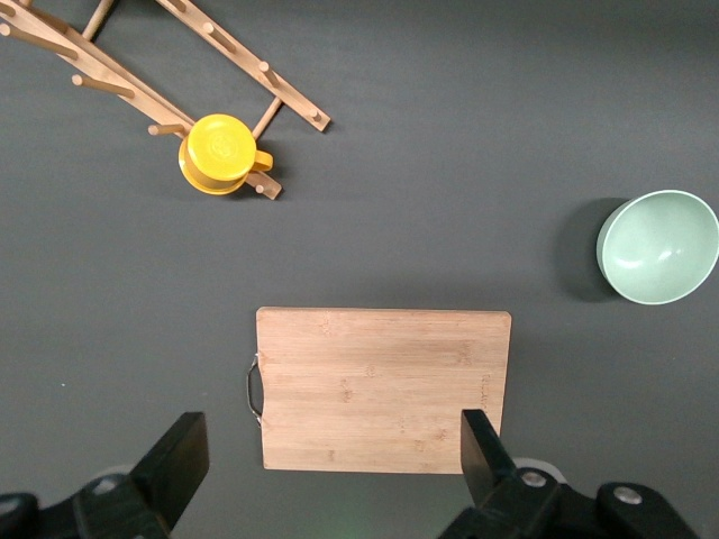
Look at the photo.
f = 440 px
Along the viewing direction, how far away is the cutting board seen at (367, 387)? approximately 23.1in
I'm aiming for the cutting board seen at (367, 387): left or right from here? right
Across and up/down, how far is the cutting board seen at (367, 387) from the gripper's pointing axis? 0.6in right and 5.0in down
